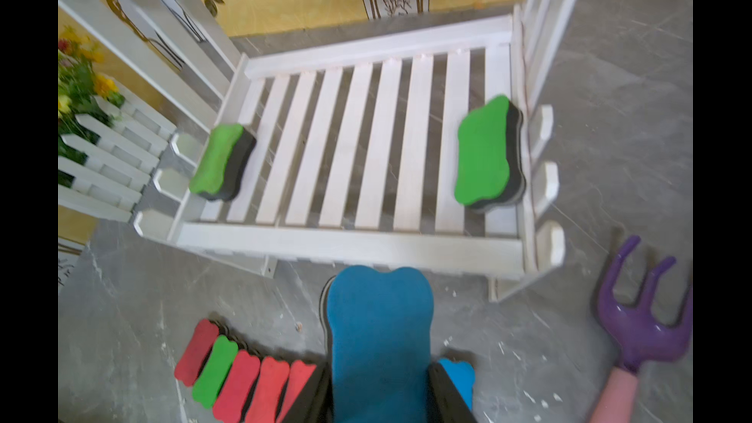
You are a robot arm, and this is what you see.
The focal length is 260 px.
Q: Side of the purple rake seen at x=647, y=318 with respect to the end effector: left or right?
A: right
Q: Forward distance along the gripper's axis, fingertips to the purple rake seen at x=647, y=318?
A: 4.7 in
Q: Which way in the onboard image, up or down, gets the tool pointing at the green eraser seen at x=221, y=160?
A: up
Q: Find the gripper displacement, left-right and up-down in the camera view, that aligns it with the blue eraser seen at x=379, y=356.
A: right 0.0 in, up 0.5 in
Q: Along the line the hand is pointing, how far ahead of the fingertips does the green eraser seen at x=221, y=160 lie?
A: 6.8 in
